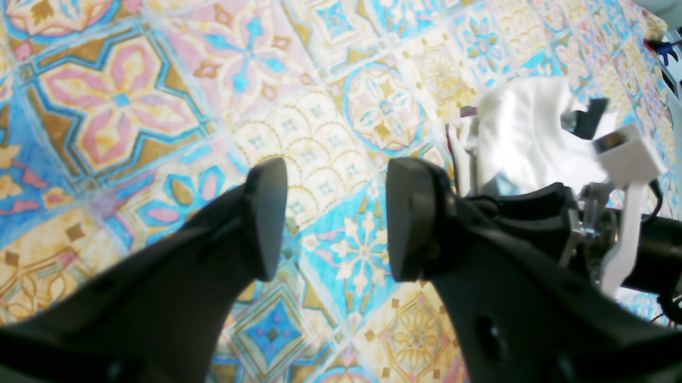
Which has the larger depth value, the surface at <351, 309> or the surface at <647, 124>?
[a] the surface at <351, 309>
[b] the surface at <647, 124>
[b] the surface at <647, 124>
Depth to the surface at <65, 198>, please.
[a] 92 millimetres
[b] 155 millimetres
[b] 155 millimetres
How far from the surface at <334, 112> is the surface at <351, 309>?
[a] 73 millimetres
[b] 154 millimetres
[b] 154 millimetres
The surface at <355, 175> or the surface at <83, 240>: which one is farther away from the camera?
[a] the surface at <83, 240>
[b] the surface at <355, 175>
[b] the surface at <355, 175>
How far is the surface at <330, 88> from where the picture was taken?
[a] 513 millimetres
[b] 237 millimetres
[b] 237 millimetres
